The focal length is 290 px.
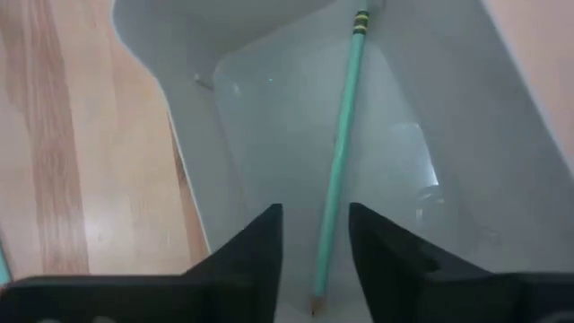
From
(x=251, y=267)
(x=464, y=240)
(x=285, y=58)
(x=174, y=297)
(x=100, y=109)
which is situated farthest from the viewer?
(x=100, y=109)

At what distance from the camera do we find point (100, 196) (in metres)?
0.22

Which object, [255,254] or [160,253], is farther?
[160,253]

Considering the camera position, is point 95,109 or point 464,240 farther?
point 95,109

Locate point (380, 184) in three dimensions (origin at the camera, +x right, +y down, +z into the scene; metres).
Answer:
(0.055, 0.012, 0.172)

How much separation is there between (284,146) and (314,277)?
0.08 metres

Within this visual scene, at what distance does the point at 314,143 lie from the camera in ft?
0.60

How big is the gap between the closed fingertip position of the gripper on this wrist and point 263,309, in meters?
0.05

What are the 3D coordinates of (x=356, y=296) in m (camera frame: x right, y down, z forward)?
(0.040, 0.078, 0.169)

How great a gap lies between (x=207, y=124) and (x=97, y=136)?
11.1 cm

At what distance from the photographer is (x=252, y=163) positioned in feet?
0.63

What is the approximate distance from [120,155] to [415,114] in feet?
0.68

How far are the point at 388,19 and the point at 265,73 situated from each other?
0.08 m

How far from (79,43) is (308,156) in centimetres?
21.4

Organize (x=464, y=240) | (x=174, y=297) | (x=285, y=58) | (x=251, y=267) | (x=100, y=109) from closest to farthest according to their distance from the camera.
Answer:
(x=174, y=297) < (x=251, y=267) < (x=464, y=240) < (x=285, y=58) < (x=100, y=109)

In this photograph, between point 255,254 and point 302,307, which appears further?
point 302,307

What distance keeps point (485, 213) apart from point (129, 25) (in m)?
0.20

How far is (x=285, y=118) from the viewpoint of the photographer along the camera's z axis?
7.43 inches

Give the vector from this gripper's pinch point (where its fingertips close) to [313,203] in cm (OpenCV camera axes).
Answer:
(0.5, 0.6, 7.1)

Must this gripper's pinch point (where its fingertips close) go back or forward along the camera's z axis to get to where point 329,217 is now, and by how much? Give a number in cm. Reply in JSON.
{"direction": "forward", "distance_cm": 6.5}

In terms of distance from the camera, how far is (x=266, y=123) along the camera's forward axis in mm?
192

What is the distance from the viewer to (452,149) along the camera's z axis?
0.16m

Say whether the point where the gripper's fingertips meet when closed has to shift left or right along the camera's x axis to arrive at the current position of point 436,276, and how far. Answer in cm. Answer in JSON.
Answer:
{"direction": "right", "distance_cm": 1.8}

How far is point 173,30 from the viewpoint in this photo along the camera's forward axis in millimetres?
159

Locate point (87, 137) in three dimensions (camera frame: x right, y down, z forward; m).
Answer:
(-0.158, -0.020, 0.227)

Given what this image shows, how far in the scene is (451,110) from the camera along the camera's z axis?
0.490ft

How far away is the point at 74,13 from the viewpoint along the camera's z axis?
0.788 feet
